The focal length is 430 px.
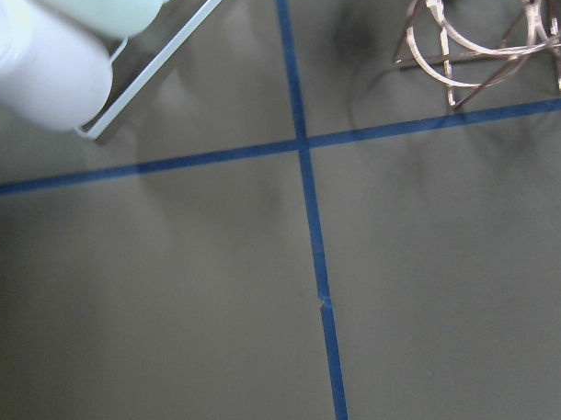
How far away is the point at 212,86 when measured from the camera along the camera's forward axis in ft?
1.233

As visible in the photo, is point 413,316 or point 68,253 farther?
point 68,253

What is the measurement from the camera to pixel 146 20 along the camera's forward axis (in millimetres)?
292

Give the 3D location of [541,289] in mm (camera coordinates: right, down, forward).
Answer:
(211, 65, 345)

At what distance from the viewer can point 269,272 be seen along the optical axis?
1.201 ft

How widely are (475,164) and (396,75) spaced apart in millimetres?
99

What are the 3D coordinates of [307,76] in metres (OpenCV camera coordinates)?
(0.023, -0.115, 0.368)

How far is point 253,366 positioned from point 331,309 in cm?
8.3

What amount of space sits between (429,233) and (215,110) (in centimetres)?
21.0

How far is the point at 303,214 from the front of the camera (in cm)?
36.5

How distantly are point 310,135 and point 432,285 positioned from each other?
0.162 m

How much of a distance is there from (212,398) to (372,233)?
0.196 metres

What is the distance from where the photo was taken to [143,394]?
37.3 cm

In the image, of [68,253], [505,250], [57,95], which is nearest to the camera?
[57,95]

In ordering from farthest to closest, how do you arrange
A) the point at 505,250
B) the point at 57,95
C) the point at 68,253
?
the point at 68,253 → the point at 505,250 → the point at 57,95

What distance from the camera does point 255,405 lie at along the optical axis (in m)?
0.364

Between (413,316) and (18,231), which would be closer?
(413,316)

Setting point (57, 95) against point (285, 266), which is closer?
point (57, 95)

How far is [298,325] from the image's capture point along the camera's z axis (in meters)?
0.362

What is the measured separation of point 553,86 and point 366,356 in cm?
27.0

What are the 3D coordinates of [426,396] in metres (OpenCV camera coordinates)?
(0.120, 0.153, 0.351)

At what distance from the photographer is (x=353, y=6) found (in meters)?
0.367

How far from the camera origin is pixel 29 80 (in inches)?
9.61
